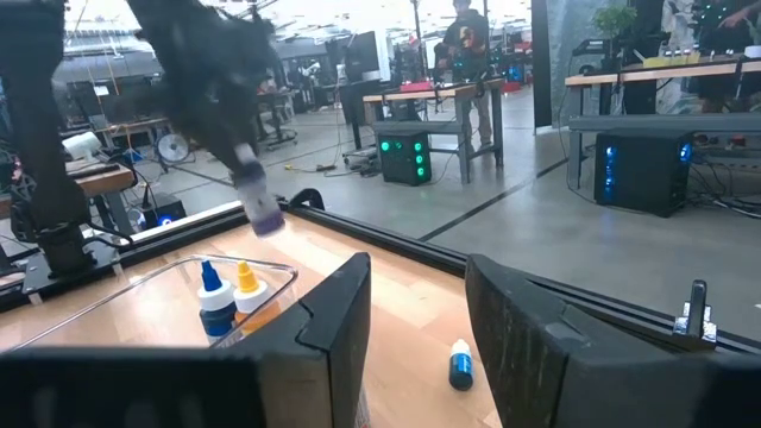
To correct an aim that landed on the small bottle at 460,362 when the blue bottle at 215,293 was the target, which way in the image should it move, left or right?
left
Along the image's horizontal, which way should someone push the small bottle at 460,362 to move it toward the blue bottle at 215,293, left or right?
left
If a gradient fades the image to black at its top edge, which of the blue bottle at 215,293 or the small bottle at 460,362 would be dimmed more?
the blue bottle
